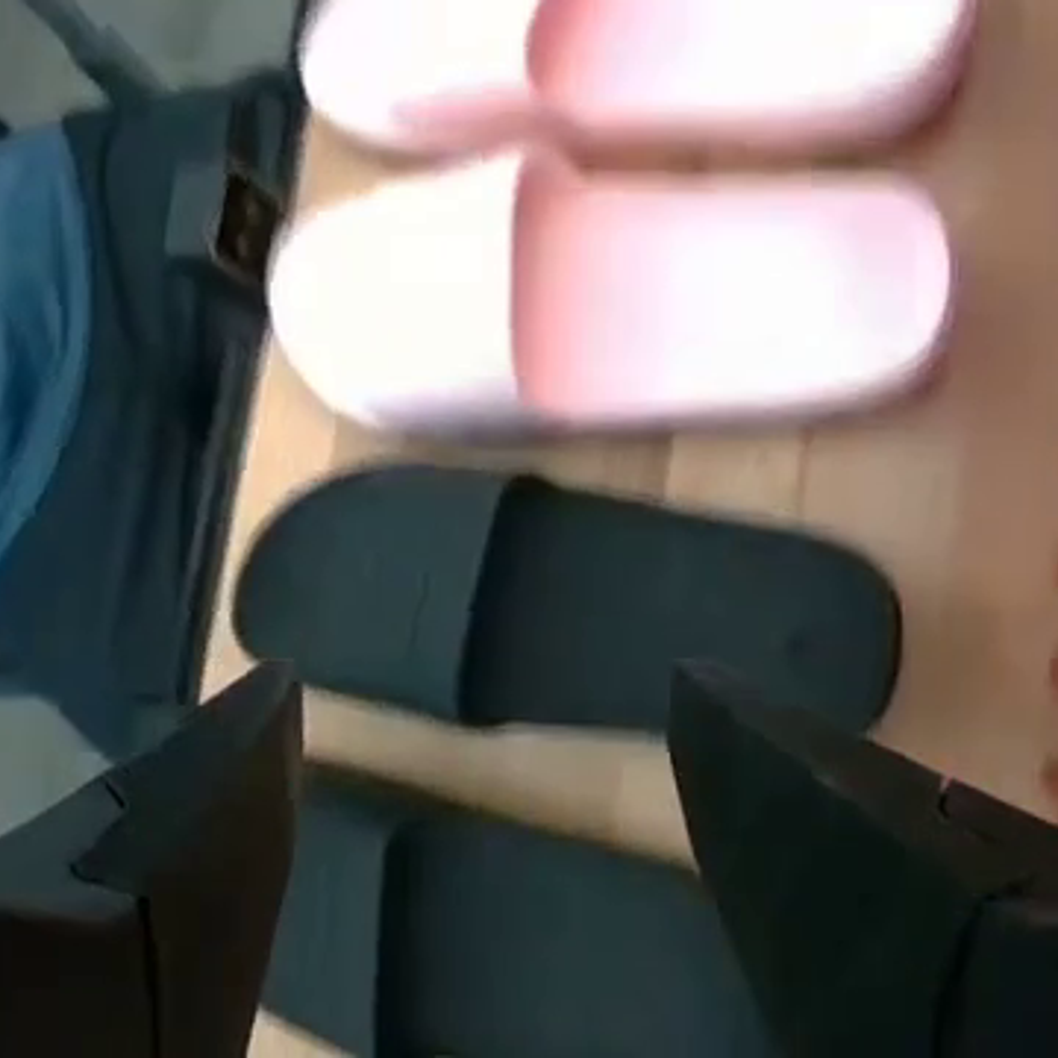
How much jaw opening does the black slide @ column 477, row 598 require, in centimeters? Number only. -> 8
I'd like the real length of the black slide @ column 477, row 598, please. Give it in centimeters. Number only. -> 23
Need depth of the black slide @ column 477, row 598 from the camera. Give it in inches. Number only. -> 12
